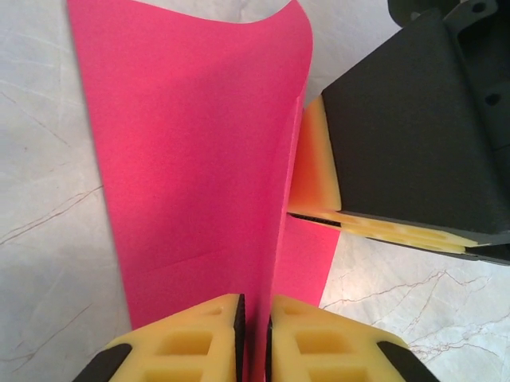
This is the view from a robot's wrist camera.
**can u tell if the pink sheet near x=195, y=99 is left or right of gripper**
left

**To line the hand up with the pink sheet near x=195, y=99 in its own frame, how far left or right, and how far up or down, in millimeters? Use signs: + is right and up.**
[-22, 52]

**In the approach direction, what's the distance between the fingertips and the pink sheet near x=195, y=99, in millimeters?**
55

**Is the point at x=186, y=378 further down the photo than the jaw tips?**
yes

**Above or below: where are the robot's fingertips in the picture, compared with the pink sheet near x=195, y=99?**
below

